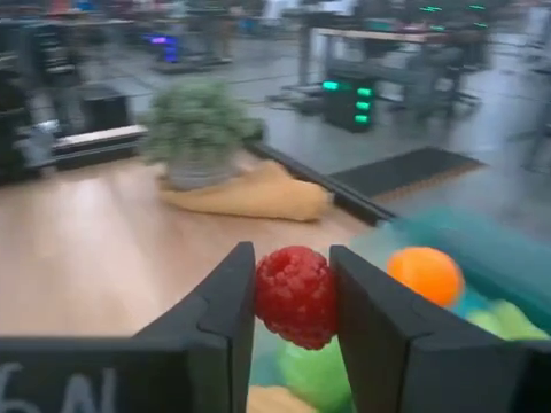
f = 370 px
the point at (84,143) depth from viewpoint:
2 ft
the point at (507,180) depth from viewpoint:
9 ft
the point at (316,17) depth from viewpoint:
13 ft
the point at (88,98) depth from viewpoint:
8 ft
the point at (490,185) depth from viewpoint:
8 ft
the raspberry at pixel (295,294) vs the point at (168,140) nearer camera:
the raspberry at pixel (295,294)
